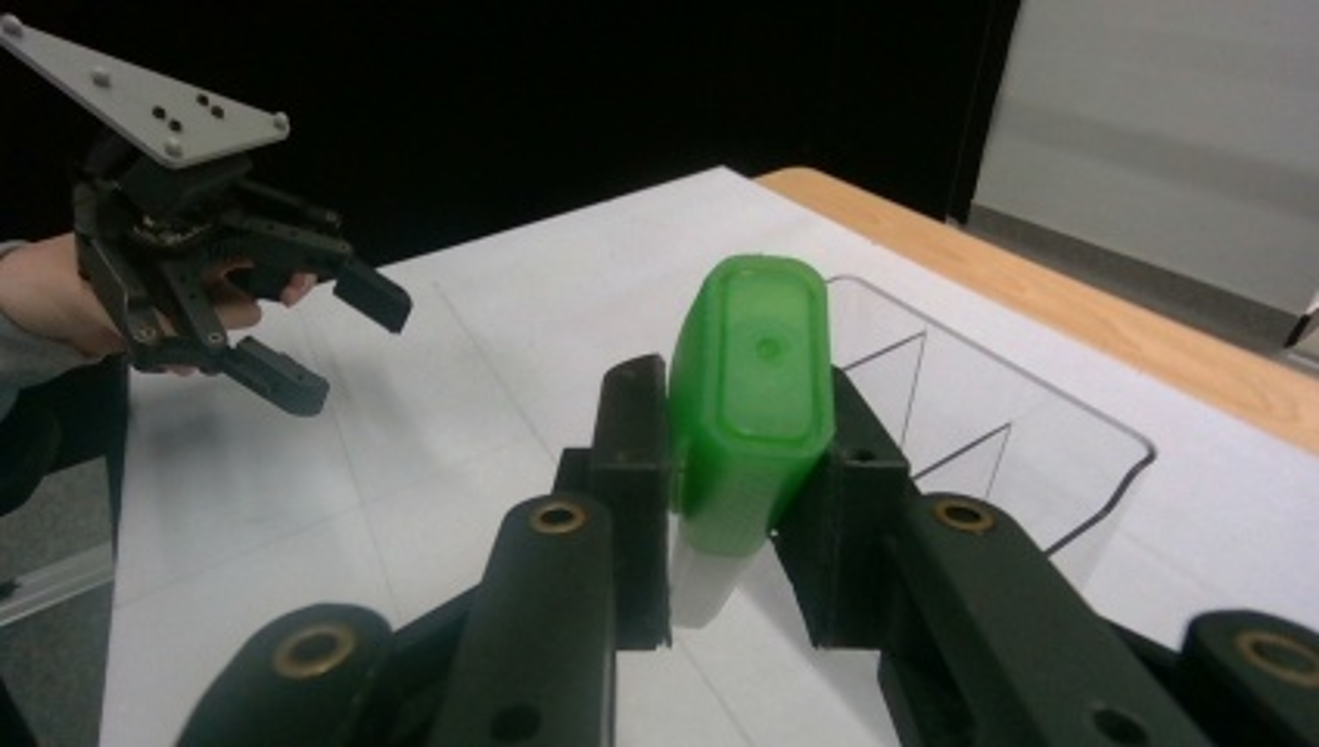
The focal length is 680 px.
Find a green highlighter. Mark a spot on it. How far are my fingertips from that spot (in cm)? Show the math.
Where the fingertips would meet: at (711, 425), depth ≈ 11.2 cm
Green highlighter: at (754, 375), depth ≈ 8.2 cm
Forward = object depth - fingertip depth = 8.2 - 11.2 = -3.0 cm
Right of the fingertips ≈ 0.3 cm
Down from the fingertips ≈ -0.8 cm
Straight-line distance = √(forward² + right² + down²) = √((-3.0)² + 0.3² + (-0.8)²) = 3.1 cm
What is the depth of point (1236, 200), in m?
1.399
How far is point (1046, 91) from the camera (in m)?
1.642
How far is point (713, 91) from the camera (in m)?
1.169
